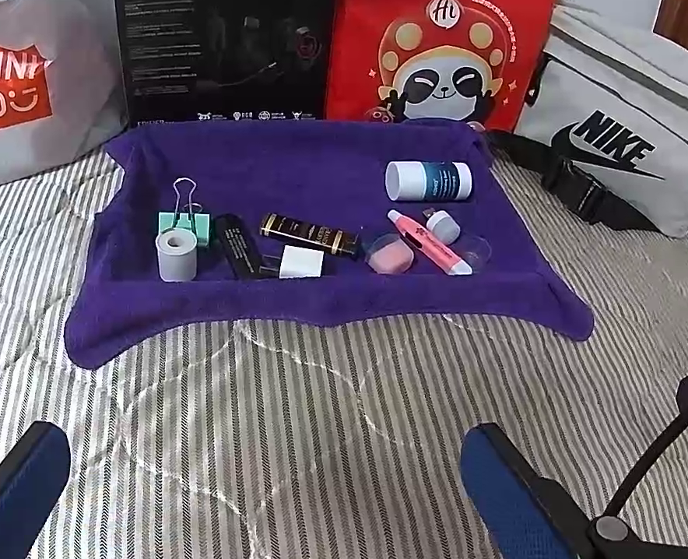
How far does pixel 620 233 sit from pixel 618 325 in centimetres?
15.2

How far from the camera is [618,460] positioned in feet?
0.954

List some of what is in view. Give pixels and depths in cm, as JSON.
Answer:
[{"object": "striped quilt", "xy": [258, 451], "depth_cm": 26.6}, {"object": "green binder clip", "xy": [188, 223], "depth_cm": 35.4}, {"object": "white-and-blue bottle", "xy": [430, 181], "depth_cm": 41.4}]

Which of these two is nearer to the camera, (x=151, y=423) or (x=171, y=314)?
(x=151, y=423)

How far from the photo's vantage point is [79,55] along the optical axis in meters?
0.338

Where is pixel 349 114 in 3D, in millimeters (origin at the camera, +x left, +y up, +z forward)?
(-10, 172, 479)

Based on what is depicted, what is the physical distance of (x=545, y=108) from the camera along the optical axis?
50.1cm

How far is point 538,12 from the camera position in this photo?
0.423 m

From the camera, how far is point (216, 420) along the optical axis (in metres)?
0.275

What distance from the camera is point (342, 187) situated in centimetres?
43.4

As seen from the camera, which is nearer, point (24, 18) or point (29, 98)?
point (24, 18)

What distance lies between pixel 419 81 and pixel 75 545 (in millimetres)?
489

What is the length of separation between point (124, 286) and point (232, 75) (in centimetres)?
25.8

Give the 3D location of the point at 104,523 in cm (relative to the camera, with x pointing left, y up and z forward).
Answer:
(12.9, -13.8, 21.7)

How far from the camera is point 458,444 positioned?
0.946 ft

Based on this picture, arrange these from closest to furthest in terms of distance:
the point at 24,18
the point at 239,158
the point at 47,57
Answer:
the point at 24,18 → the point at 47,57 → the point at 239,158

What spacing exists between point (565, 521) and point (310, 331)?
264mm

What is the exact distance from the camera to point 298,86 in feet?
1.513
